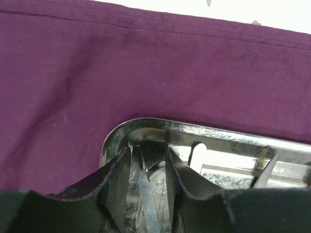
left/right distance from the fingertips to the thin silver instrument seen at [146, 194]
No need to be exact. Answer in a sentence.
Laterally, the thin silver instrument seen at [146, 194] lies away from the gripper tips by 3mm to the left.
